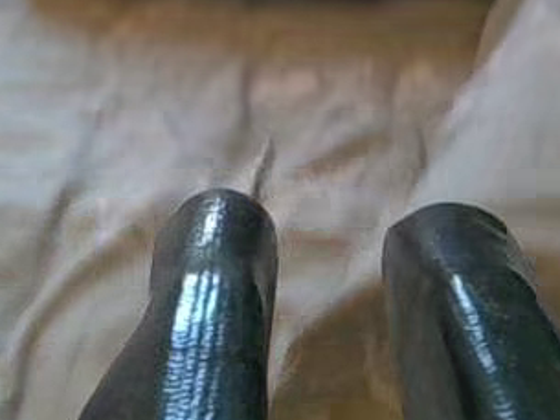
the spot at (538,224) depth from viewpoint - 0.357 meters
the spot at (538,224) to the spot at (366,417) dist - 0.130 meters
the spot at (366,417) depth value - 0.383 meters
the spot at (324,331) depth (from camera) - 0.380 meters
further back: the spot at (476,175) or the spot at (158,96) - the spot at (158,96)
